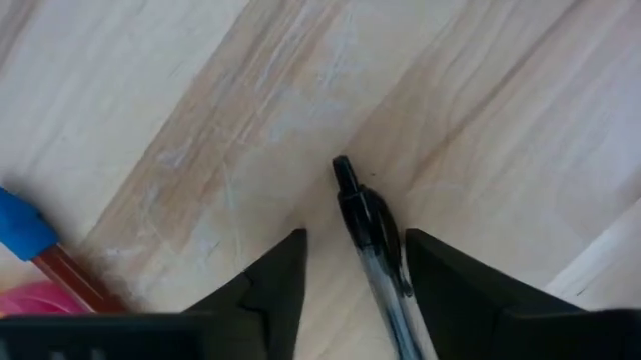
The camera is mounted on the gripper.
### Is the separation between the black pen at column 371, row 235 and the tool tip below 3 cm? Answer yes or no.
Yes.

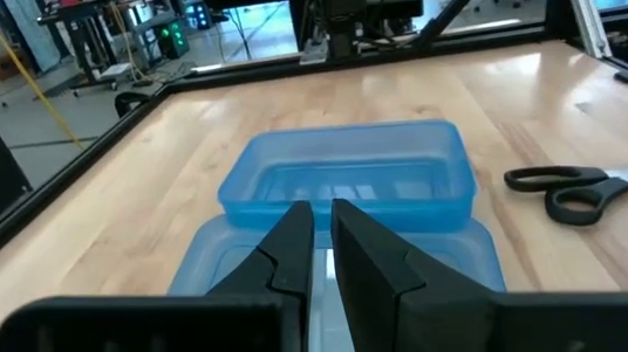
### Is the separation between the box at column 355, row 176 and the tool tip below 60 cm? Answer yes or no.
Yes.

